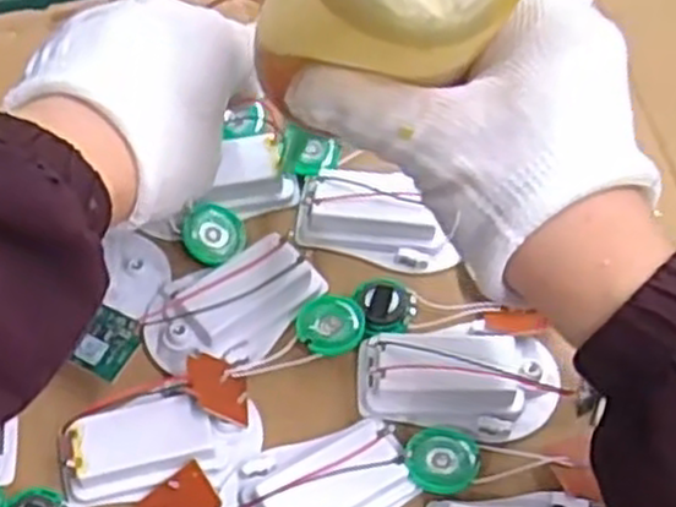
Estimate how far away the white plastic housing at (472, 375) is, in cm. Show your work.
Edge pixels: (357, 356), (561, 399)
Physical size ≈ 8.4 cm
Size in the image = sqrt((561 - 357)^2 + (399 - 356)^2) = 208 px
Focal length ≈ 940 px
Depth = focal length * physical size / size in the image = 940 * 8.4 / 208 = 38.0 cm
